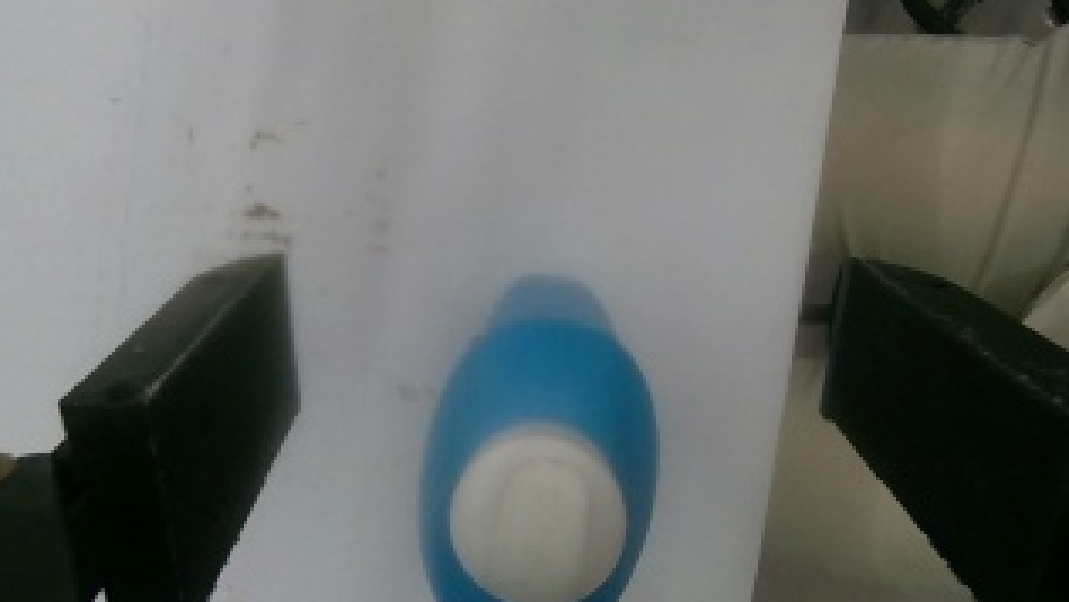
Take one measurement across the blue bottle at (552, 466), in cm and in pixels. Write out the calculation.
Physical span ≈ 4.9 cm
Opposite edges: (427, 447), (654, 482)
Apparent span = √((654 - 427)² + (482 - 447)²) = 230 px
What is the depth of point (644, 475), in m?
0.153
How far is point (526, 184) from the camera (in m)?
0.317
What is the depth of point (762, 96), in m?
0.308
